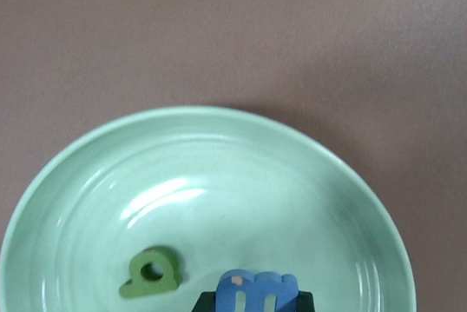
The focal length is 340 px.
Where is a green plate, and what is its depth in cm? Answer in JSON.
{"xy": [230, 188], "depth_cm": 16.8}
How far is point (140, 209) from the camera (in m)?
0.17
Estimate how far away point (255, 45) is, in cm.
16.0
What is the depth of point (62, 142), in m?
0.17
